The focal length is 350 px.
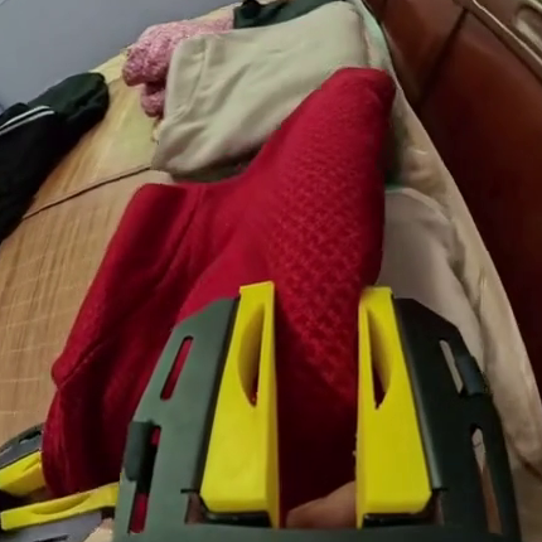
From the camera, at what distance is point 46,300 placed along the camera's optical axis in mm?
771

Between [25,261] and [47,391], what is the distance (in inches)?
16.62

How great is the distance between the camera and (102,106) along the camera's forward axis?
109.2 centimetres

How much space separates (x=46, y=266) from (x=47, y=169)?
0.40 m

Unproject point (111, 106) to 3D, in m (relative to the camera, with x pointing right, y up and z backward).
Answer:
(-0.578, 0.585, -1.133)

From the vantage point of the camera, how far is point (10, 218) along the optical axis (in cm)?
93.7

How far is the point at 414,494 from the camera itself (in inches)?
2.16

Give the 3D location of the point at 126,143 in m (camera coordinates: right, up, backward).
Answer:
(-0.426, 0.373, -0.962)

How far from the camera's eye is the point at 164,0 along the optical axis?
128.6cm

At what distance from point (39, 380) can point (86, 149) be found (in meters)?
0.72

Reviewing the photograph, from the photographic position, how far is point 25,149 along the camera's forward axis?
3.102 feet

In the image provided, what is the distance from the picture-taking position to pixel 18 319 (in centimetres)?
78.1

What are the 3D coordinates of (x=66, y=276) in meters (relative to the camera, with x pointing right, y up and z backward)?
(-0.496, -0.006, -0.783)

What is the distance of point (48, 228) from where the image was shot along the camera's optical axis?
903 millimetres

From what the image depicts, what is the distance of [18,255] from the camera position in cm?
90.6
